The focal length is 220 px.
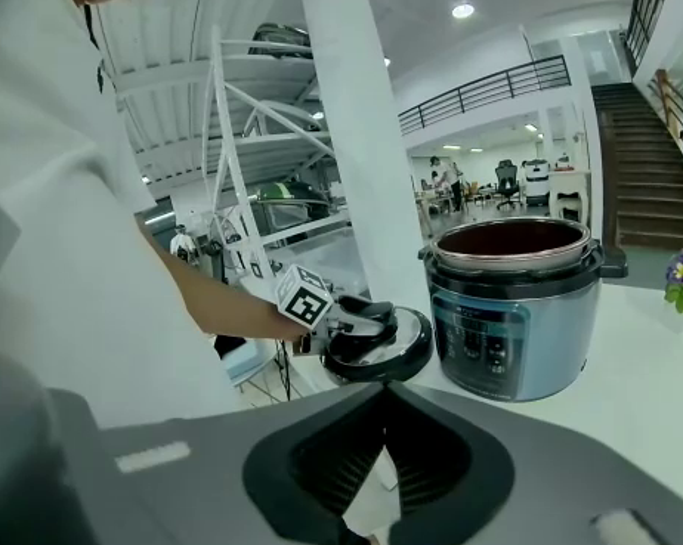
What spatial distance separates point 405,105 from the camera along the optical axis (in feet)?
19.34

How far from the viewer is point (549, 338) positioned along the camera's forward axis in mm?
161

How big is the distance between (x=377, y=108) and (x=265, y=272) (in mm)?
861

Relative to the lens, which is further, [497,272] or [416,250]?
[416,250]

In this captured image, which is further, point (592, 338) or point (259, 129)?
point (259, 129)

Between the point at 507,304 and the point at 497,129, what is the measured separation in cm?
731.2

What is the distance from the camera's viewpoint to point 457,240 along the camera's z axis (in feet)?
1.04

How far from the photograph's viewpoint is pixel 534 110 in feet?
11.07

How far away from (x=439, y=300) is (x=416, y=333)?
17.7 cm

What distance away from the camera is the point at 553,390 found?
18.0 cm

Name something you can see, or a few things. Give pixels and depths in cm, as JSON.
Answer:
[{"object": "cooker", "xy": [513, 304], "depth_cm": 16.9}, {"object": "lid", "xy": [380, 346], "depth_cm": 39.5}]

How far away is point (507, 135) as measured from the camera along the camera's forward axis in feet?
15.04

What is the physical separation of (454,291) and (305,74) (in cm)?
145.0

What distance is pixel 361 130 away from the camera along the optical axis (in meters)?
0.87

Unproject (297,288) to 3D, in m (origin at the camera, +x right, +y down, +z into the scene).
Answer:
(-0.067, 0.025, 0.346)

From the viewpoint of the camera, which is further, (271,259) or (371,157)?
(271,259)

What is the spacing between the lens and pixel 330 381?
424 millimetres

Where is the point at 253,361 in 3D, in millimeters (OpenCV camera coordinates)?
(-301, 291, 720)
